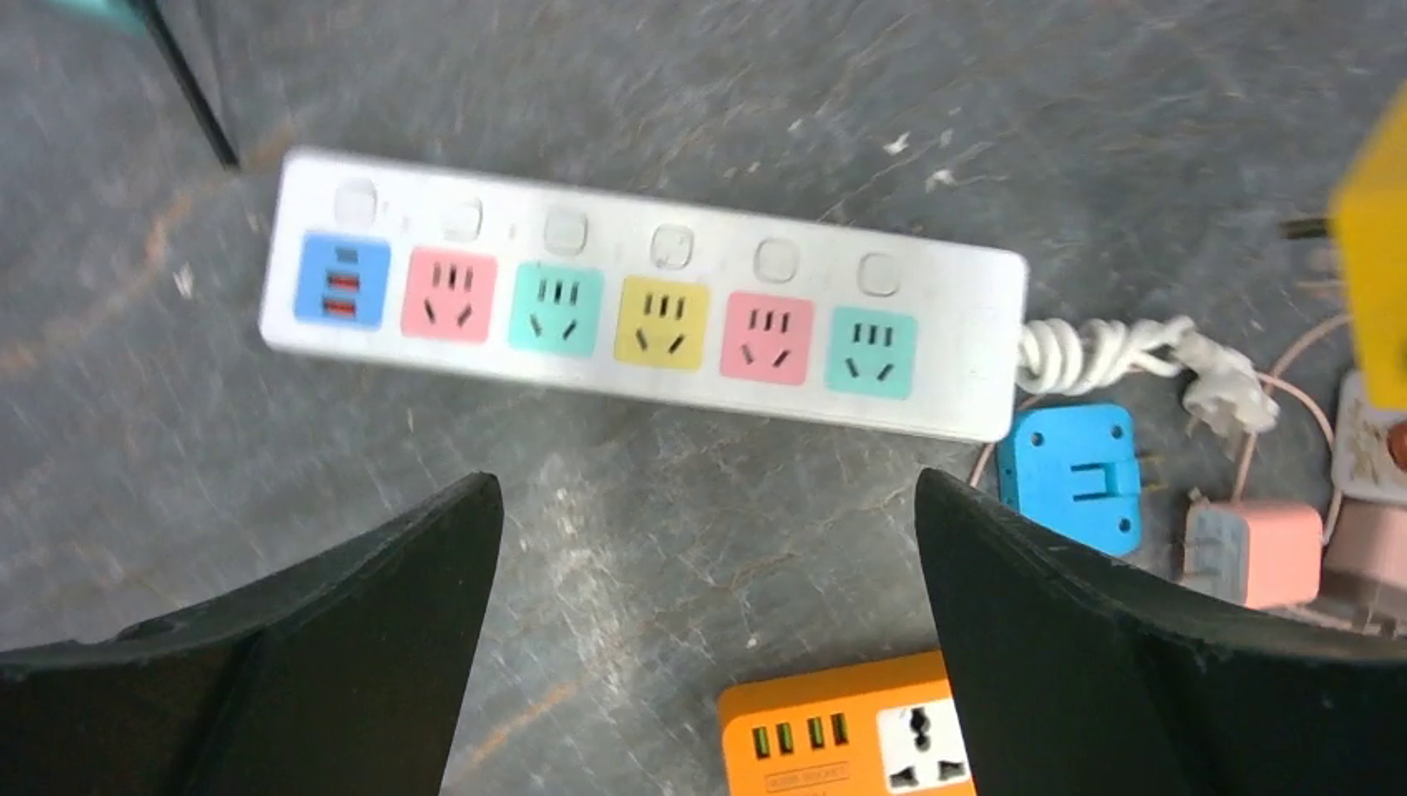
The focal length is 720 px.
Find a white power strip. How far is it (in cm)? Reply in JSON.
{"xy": [462, 272], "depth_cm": 28.0}
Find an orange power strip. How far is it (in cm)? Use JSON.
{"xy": [842, 730], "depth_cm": 28.0}
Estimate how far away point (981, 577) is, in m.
0.113
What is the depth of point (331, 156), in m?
0.280
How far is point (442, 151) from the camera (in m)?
0.311
